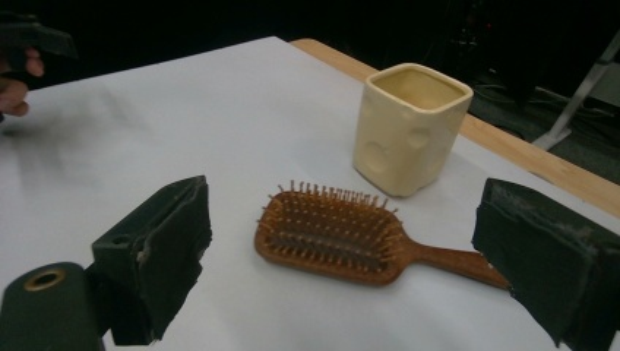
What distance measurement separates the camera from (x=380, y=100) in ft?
0.941

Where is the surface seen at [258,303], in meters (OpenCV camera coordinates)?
(-0.040, 0.100, 0.248)

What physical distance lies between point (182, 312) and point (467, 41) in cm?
182.4

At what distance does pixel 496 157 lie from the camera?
39.8 centimetres

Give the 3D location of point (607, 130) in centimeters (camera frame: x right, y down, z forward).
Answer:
(148.0, -22.5, 156.2)

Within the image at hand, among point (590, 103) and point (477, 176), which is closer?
point (477, 176)

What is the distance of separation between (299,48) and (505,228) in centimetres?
65.8

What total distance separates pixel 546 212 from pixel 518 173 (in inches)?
14.35

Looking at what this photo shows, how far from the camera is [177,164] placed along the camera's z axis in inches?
14.37

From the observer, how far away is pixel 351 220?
284 mm

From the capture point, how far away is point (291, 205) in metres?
0.289

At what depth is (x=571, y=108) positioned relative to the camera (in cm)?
137.0

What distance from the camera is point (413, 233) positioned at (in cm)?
30.4

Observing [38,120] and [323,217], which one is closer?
[323,217]

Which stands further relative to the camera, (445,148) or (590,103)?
(590,103)

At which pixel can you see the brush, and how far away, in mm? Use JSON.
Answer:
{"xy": [332, 236], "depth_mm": 270}

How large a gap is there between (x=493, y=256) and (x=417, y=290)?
0.643ft

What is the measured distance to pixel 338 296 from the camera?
0.837 ft
